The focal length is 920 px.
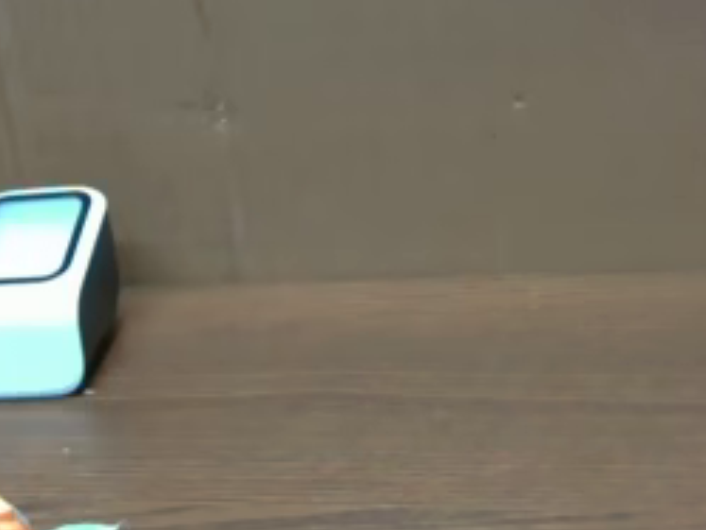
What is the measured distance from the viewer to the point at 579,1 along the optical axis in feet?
1.811

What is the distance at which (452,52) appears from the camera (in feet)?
1.877

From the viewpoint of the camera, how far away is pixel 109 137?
62.3 cm

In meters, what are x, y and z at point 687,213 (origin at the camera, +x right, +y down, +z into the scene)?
(0.209, -0.031, 0.591)

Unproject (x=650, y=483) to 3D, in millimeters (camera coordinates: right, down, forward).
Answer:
(130, 96, 403)

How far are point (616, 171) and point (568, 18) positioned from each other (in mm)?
99

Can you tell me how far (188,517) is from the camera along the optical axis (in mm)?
404

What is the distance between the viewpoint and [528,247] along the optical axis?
61.4cm

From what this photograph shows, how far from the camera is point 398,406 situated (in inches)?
18.88

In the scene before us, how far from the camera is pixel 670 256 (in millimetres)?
603

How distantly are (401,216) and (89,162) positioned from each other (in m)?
0.218

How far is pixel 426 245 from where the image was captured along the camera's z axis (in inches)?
24.50

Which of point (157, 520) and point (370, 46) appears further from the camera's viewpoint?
point (370, 46)

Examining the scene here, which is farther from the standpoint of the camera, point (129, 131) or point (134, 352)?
point (129, 131)

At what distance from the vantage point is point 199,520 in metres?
0.402

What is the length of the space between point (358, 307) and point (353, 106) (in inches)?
5.05

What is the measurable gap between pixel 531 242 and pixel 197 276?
0.766 ft

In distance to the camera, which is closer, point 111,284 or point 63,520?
point 63,520

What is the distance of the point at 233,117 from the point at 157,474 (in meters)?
0.261

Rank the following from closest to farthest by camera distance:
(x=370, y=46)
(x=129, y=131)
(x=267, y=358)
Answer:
(x=267, y=358)
(x=370, y=46)
(x=129, y=131)

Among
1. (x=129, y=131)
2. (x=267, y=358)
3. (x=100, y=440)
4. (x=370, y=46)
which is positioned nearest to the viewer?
(x=100, y=440)

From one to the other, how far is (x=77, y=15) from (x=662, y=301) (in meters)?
0.409

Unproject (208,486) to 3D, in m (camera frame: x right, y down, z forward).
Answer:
(-0.069, 0.105, 0.427)
